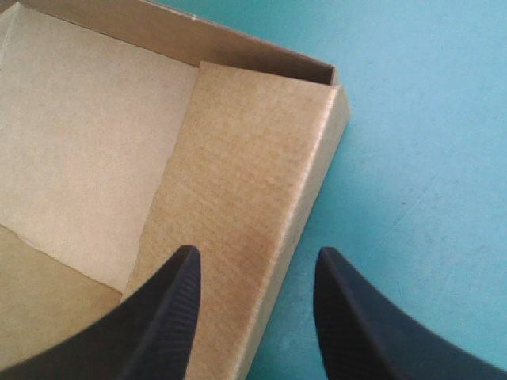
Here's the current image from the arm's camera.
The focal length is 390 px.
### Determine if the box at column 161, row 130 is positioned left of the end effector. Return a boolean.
true

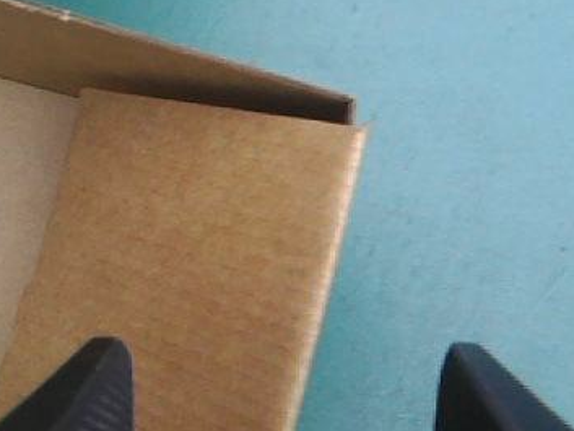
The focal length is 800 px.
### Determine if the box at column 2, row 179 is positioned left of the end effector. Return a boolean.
true

